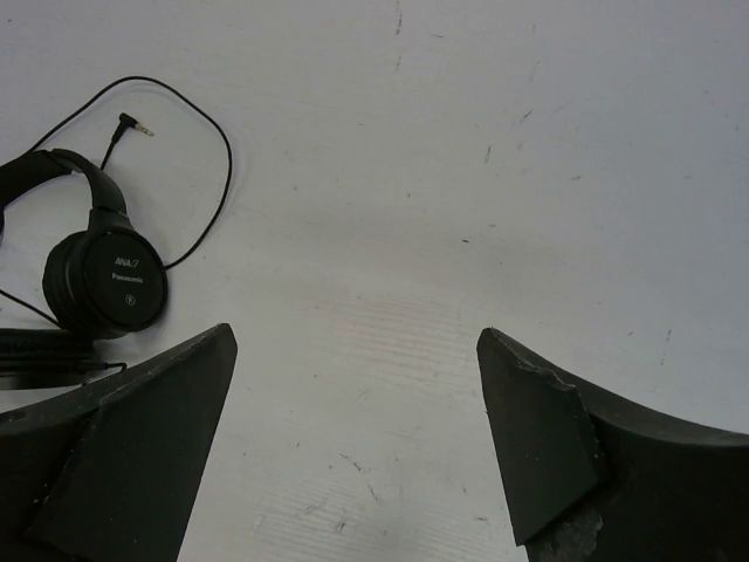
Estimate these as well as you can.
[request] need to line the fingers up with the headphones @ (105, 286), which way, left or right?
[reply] left
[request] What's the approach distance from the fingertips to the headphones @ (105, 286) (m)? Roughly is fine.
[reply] about 0.09 m
